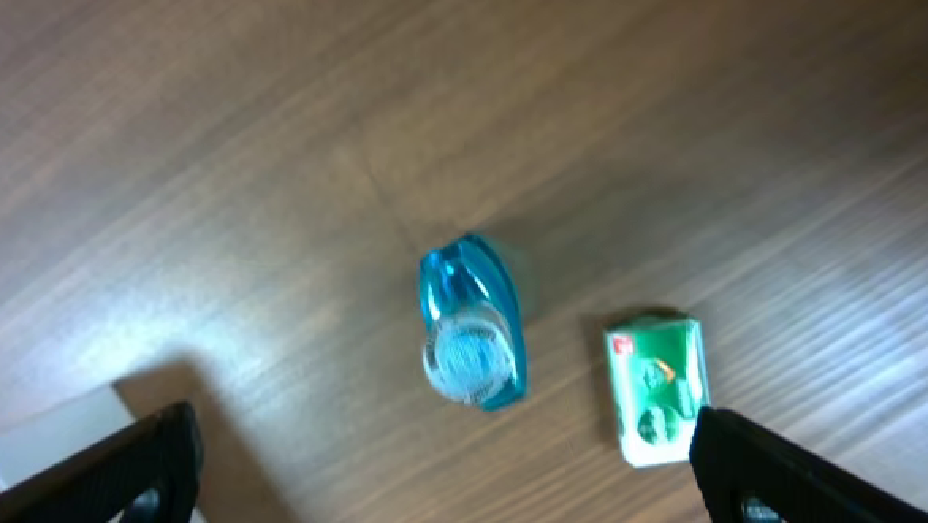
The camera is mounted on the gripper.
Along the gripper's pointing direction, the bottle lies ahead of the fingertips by 10.9cm.
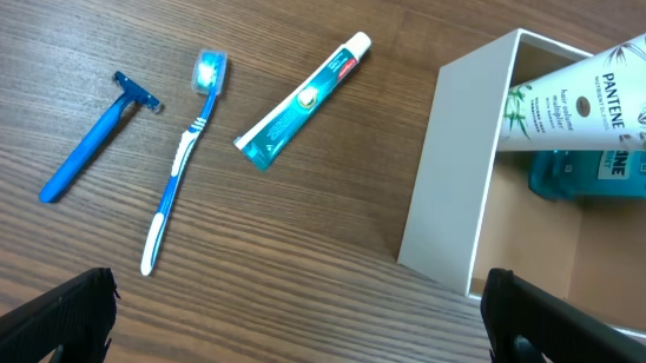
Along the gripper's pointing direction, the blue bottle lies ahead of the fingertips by 20.7cm.
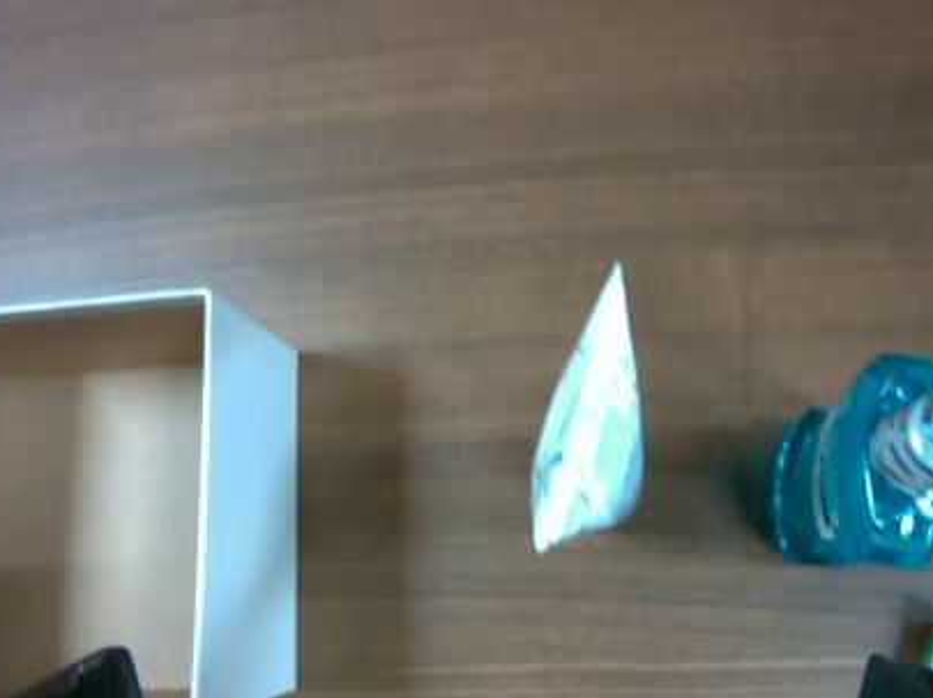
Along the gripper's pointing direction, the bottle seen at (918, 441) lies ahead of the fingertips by 12.4cm.
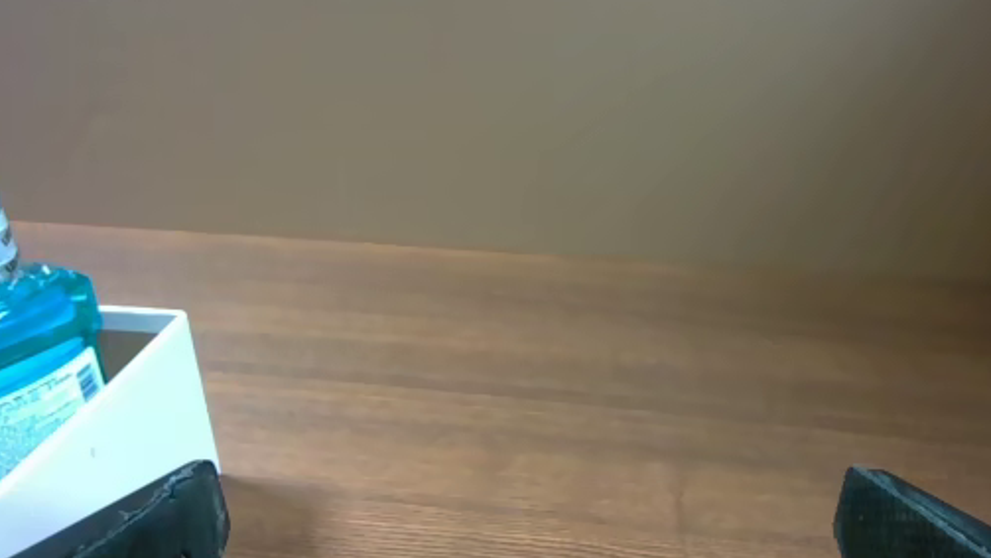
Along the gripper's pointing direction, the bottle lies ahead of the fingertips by 13.6cm.
